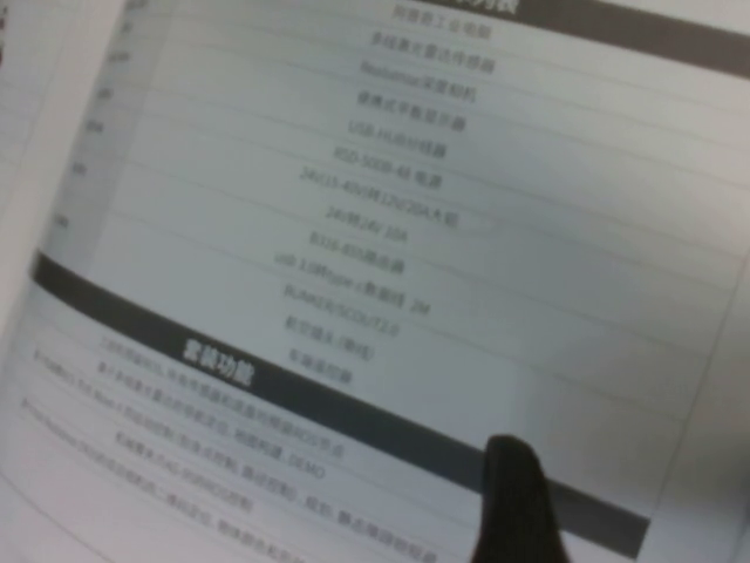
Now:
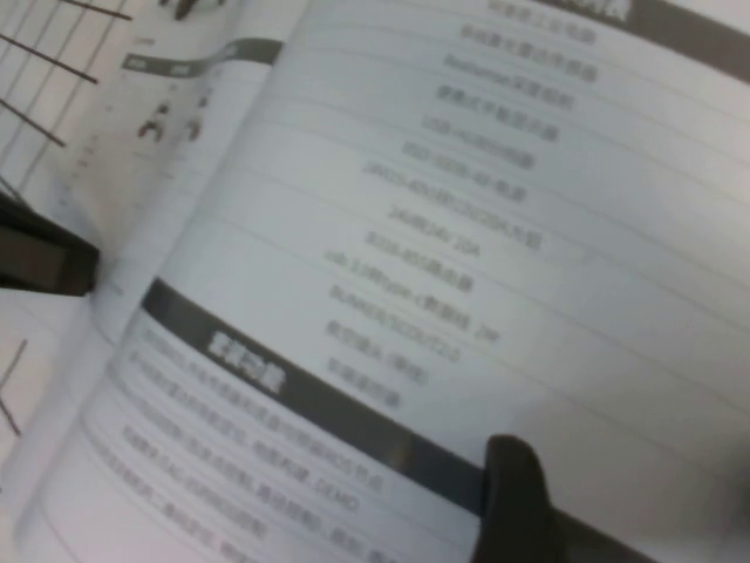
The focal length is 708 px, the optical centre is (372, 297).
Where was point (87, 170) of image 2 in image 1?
out of view
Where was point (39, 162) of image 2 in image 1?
out of view
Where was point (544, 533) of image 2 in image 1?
on the gripper
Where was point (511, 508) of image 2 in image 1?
on the gripper
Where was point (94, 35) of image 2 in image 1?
out of view
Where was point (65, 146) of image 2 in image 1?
out of view
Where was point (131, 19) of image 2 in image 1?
out of view
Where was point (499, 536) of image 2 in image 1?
on the gripper
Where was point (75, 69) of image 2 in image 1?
out of view
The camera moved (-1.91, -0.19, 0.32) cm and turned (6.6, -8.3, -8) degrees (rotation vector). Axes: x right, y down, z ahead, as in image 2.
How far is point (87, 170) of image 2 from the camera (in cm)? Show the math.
Same point in image 1: out of view, so can't triangulate
Depth ≈ 35.8 cm
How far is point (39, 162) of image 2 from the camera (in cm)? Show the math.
Same point in image 1: out of view, so can't triangulate
Depth ≈ 41.6 cm
